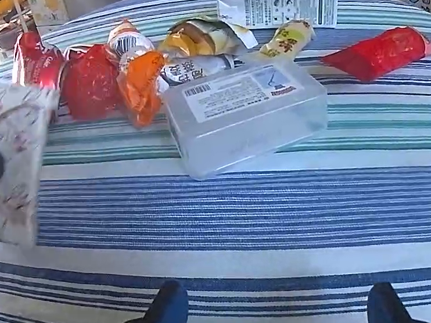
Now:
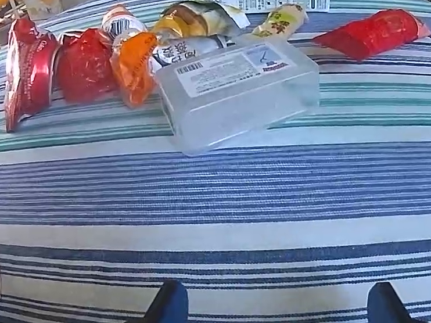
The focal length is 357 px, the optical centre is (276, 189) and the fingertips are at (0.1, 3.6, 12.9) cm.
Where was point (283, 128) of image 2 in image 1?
[290, 152]
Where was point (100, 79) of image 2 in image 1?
[107, 98]
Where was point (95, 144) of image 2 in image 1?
[102, 165]
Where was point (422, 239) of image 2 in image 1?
[427, 266]
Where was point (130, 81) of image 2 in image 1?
[138, 101]
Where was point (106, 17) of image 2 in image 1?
[112, 33]
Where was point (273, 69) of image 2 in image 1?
[282, 93]
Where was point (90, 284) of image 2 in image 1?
[100, 308]
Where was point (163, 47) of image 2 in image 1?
[170, 66]
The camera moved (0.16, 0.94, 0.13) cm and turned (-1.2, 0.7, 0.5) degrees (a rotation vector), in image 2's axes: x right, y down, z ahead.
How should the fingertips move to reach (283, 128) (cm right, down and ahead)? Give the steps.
Match in image 1: (290, 152)
Lens distortion: small
With the camera's turn undone = (290, 152) rotated by (1.2, -0.7, -0.5) degrees = (285, 144)
Disparity in y = 144 - 128 = 16 px
Pixels from centre = 144 - 189 = -45 px
Depth = (focal length * move down - pixels from centre * move ahead) / disparity = (357 * 0.94 - (-45) * 0.13) / 16 = (335.58 - (-5.85)) / 16 = 341.43 / 16 = 21.3 cm
Right of the camera = (x - centre x) * depth / focal length = (283 - 276) * 21.3 / 357 = 0.4 cm
Down from the camera = (y - centre y) * depth / focal length = (128 - 189) * 21.3 / 357 = -3.6 cm
From the fingertips = (right, down, depth) - fingertips = (0.4, -3.6, 21.3) - (0.1, 3.6, 12.9) = (0.3, -7.2, 8.4) cm
Between the fingers? no
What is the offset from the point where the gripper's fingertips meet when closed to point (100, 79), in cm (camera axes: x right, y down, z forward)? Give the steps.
Match in image 1: (107, 98)
Lens distortion: too large to triangulate
Estimated depth: about 22.1 cm
Right of the camera: about -12.4 cm
Down from the camera: about -7.7 cm
From the fingertips = (right, down, depth) - fingertips = (-12.4, -7.7, 22.1) - (0.1, 3.6, 12.9) = (-12.5, -11.3, 9.2) cm
Between the fingers? no
